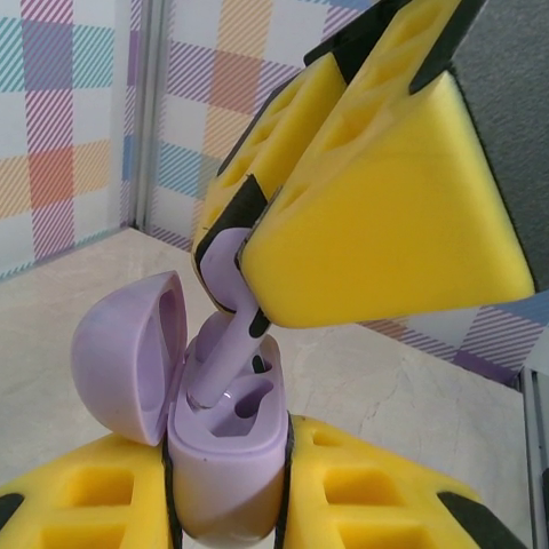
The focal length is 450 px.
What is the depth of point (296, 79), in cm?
10.8
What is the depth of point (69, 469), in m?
0.066
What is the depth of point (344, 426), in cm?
51.7
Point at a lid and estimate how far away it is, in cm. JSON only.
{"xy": [129, 342], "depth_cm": 6.7}
